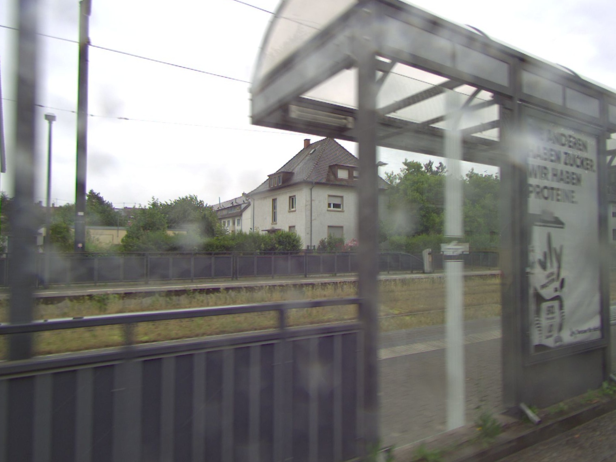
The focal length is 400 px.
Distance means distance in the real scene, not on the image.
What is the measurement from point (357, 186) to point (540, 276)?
37.5 meters

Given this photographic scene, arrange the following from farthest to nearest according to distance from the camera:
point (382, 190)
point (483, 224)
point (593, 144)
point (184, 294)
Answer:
point (382, 190), point (483, 224), point (184, 294), point (593, 144)

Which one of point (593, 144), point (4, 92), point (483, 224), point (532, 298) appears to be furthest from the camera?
point (483, 224)

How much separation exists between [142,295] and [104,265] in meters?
2.60

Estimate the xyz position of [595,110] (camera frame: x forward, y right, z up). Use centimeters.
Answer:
(376, 257, 104)

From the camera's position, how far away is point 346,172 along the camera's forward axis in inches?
1584

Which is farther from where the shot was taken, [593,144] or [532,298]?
[593,144]

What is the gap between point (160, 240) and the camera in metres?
18.2

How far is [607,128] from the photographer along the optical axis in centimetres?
345

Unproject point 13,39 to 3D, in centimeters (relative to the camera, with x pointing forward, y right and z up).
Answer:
(135, -105, 65)

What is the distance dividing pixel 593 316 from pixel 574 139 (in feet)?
4.85

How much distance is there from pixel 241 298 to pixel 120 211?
4634 cm

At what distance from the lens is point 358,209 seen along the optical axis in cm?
4050

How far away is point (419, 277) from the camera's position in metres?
14.9

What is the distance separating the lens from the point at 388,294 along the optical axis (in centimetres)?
1149

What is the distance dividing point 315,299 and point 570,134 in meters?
7.43

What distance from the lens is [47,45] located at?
1423 mm

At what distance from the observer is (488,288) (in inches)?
513

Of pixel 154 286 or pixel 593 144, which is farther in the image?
pixel 154 286

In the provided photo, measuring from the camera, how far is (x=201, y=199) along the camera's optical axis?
71750 mm

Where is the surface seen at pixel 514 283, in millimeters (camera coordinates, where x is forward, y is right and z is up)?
(2995, 1495, -363)

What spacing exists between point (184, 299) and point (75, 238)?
890 cm

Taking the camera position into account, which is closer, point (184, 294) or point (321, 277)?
point (184, 294)
